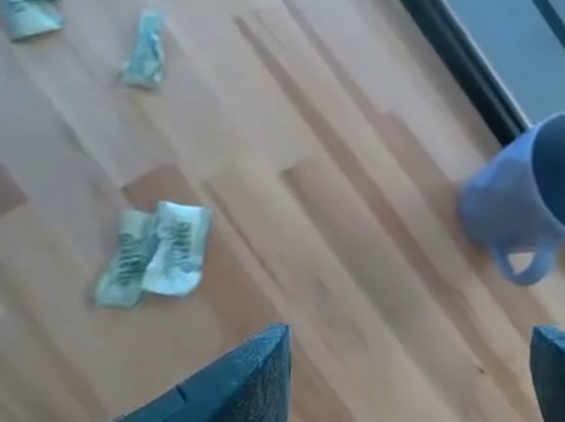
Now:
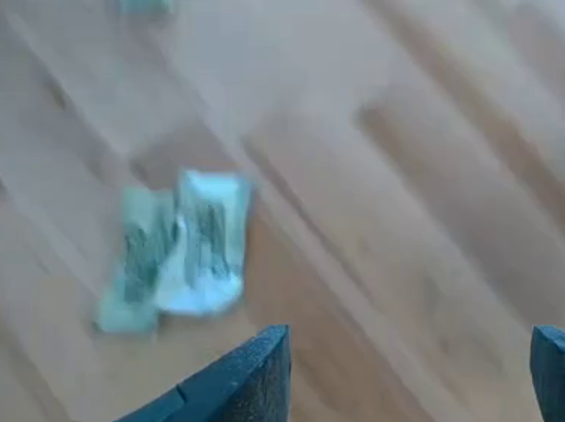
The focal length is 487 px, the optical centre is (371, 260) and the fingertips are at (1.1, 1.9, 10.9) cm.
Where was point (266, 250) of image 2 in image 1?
[216, 256]
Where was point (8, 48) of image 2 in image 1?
[33, 101]
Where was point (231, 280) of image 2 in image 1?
[194, 274]
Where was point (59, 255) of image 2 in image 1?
[68, 249]
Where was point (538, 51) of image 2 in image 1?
[398, 146]
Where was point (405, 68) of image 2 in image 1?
[312, 146]
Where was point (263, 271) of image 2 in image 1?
[214, 269]
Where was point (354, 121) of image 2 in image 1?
[278, 178]
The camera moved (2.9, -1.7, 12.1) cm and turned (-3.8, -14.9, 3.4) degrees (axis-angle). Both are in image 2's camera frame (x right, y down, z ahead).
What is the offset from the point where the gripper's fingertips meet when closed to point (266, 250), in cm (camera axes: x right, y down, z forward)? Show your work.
In image 1: (216, 256)
Lens distortion: small
Without the rotation = (216, 256) rotated by (3.8, 14.9, -3.4) degrees = (346, 230)
Parallax in x = 346 - 266 = 80 px
Pixels from centre = 346 - 371 = -25 px
Depth = (focal length · move right - pixels from centre · move ahead) / parallax = (487 · 2.9 - (-25) · 12.1) / 80 = (1412.3 - (-302.5)) / 80 = 1714.8 / 80 = 21.4 cm
Right of the camera = (x - centre x) · depth / focal length = (266 - 371) · 21.4 / 487 = -4.6 cm
Down from the camera = (y - centre y) · depth / focal length = (250 - 260) · 21.4 / 487 = -0.4 cm
Offset = (right, down, depth) - fingertips = (-4.6, -0.4, 21.4) - (1.1, 1.9, 10.9) = (-5.7, -2.3, 10.5) cm
If I closed now, would that point be between the fingertips? no
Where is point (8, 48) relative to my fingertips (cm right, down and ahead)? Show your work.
In image 1: (33, 101)
Lens distortion: small
Without the rotation = (33, 101) rotated by (3.8, 14.9, -3.4) degrees = (182, 103)
Parallax in x = 182 - 8 = 174 px
Pixels from centre = 182 - 371 = -189 px
Depth = (focal length · move right - pixels from centre · move ahead) / parallax = (487 · 2.9 - (-189) · 12.1) / 174 = (1412.3 - (-2286.9)) / 174 = 3699.2 / 174 = 21.3 cm
Right of the camera ≈ -16.1 cm
Down from the camera ≈ -9.4 cm
Offset = (right, down, depth) - fingertips = (-16.1, -9.4, 21.3) - (1.1, 1.9, 10.9) = (-17.2, -11.3, 10.4) cm
If I closed now, would that point be between the fingertips? no
